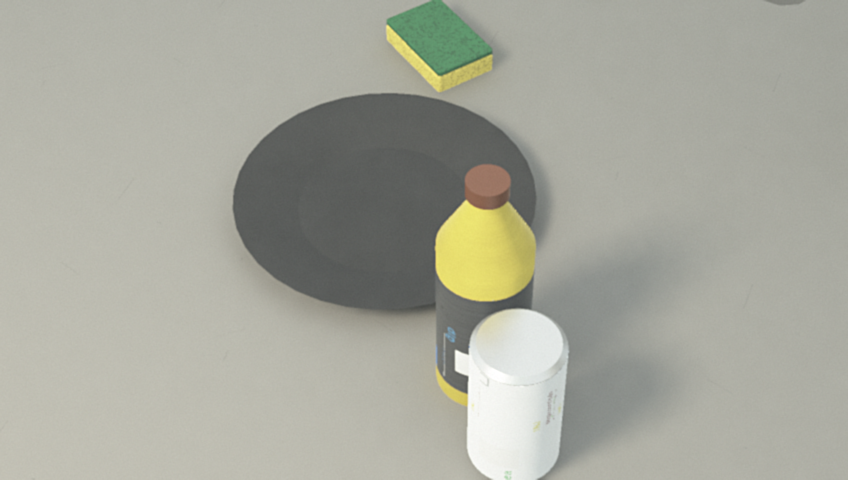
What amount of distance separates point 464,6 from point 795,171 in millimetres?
356

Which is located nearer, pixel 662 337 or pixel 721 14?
pixel 662 337

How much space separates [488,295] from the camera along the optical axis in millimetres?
1067

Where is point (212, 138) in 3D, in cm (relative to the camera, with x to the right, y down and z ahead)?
(-18.3, -8.8, 136.1)

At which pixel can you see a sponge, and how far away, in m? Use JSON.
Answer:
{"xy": [439, 44], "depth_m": 1.406}

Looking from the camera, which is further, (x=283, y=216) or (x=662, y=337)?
(x=283, y=216)

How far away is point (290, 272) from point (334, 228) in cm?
6.8

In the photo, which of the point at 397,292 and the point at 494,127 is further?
the point at 494,127

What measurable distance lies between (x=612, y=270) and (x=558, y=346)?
223mm

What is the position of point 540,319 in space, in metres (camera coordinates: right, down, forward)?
(0.079, 0.054, 1.060)

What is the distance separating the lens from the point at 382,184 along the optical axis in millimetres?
1315

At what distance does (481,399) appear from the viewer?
105.7 cm

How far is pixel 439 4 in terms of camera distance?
1444 millimetres

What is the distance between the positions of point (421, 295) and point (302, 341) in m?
0.098

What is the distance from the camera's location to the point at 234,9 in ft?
4.861

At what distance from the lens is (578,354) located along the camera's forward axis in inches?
47.04

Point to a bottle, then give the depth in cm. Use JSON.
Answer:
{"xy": [478, 271], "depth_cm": 105.5}

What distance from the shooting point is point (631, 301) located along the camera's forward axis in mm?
1231

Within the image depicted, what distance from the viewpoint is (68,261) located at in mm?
1264
